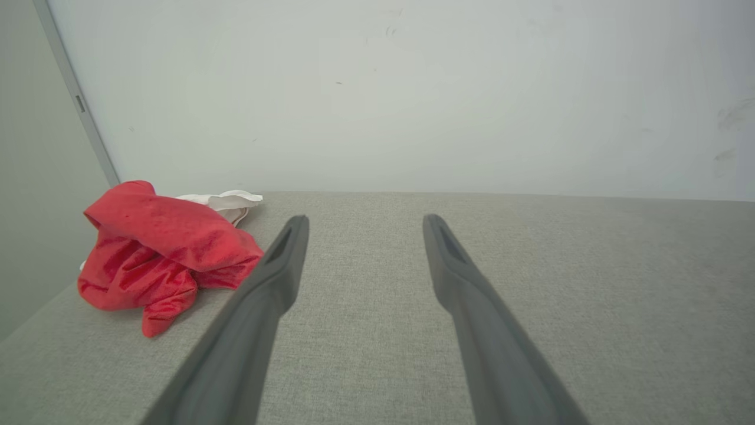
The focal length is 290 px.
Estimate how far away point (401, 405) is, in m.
0.190
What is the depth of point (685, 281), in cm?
26.9
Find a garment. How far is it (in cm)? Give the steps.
Pixel: (159, 247)
Endpoints: (85, 210), (198, 289)
Size in the image = √((198 - 85)² + (289 - 210)²) = 138 px
True size ≈ 11.0 cm
Depth = focal length × true size / size in the image = 290 × 11.0 / 138 = 23.1 cm
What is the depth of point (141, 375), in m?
0.214
